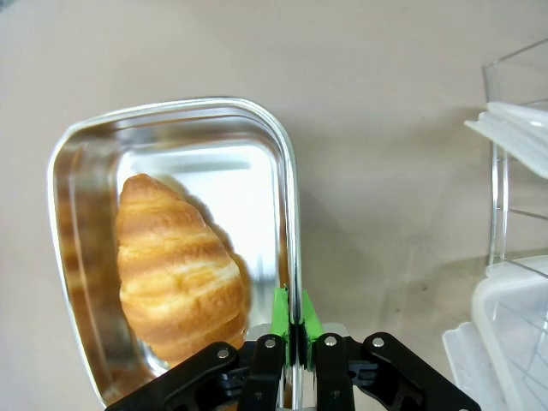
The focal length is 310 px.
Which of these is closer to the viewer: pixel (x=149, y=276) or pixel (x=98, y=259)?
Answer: That's pixel (x=149, y=276).
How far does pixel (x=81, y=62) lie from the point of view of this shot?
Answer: About 20.1 centimetres from the camera.
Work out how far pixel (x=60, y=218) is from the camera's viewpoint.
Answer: Roughly 14.4 centimetres from the viewpoint.
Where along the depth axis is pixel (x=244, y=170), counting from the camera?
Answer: Approximately 18.7 centimetres.
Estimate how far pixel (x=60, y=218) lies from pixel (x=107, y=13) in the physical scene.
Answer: About 17.9 centimetres, straight-line.
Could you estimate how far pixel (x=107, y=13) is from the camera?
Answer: It's 19.4 centimetres away.
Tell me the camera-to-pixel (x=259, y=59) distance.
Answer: Approximately 19.4 centimetres.
